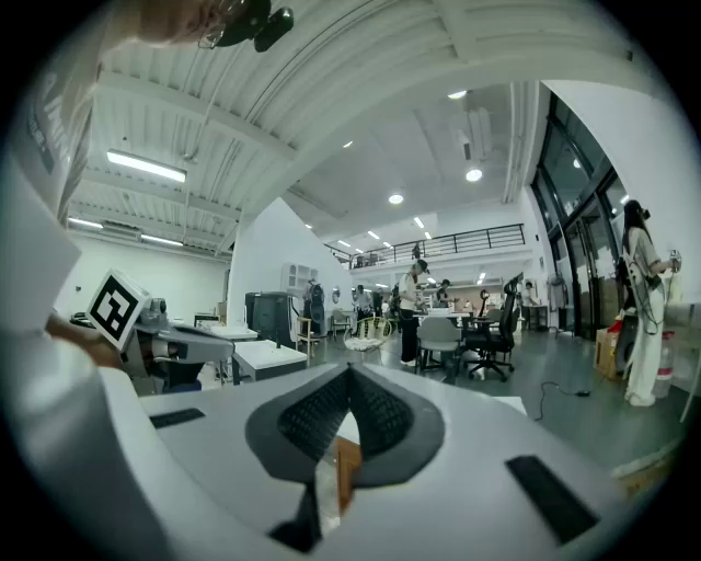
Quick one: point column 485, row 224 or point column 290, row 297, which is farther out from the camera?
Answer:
Point column 485, row 224
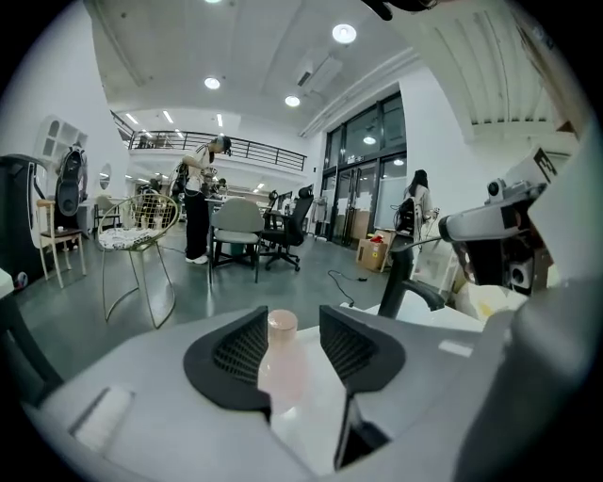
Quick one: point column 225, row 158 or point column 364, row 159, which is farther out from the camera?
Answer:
Point column 225, row 158
